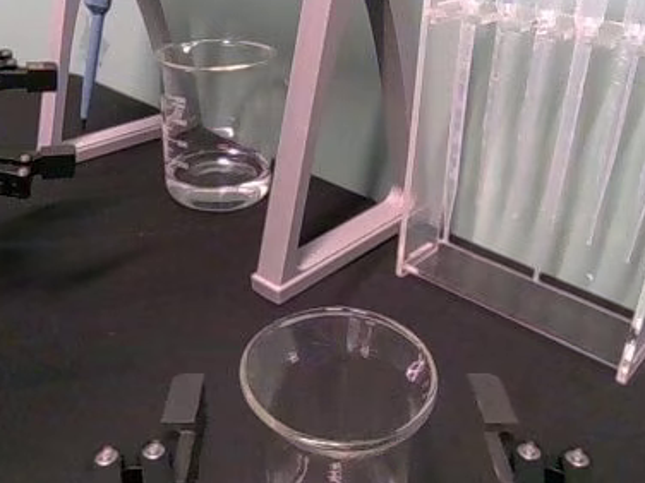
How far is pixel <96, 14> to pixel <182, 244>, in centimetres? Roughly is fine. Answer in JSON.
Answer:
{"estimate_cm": 18}
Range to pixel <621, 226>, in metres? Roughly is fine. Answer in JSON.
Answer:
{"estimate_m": 0.42}
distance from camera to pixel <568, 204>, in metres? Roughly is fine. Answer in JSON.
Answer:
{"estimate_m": 0.44}
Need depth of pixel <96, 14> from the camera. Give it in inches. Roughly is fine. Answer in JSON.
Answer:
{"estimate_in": 19}
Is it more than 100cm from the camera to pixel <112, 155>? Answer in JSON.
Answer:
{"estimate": false}
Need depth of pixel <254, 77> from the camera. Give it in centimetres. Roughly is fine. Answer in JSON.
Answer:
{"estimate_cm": 48}
